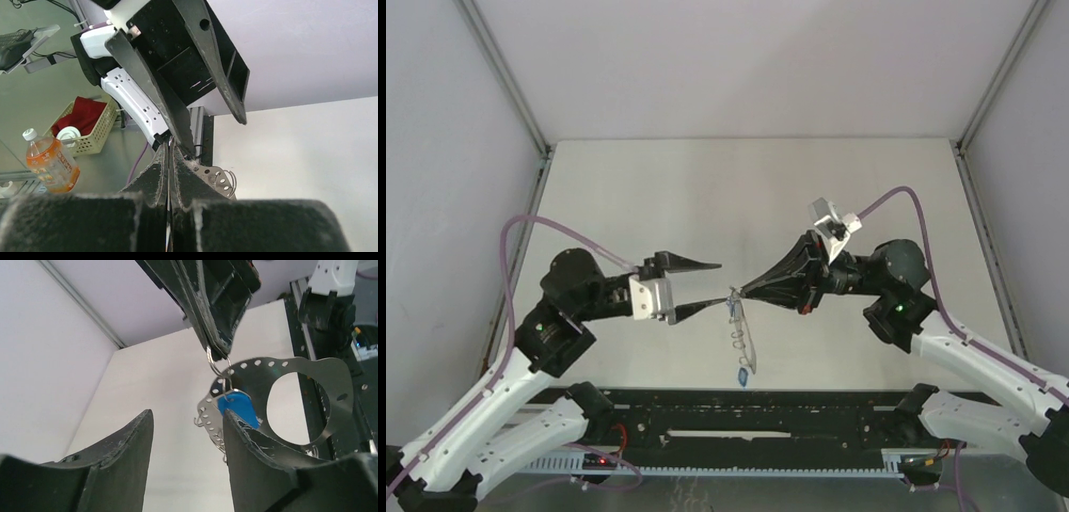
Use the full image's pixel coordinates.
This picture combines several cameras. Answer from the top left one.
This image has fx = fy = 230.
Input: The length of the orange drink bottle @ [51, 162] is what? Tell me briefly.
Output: Looks like 19.7 cm.
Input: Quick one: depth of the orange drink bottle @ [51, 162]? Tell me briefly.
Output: The orange drink bottle @ [51, 162] sits about 59.5 cm away.
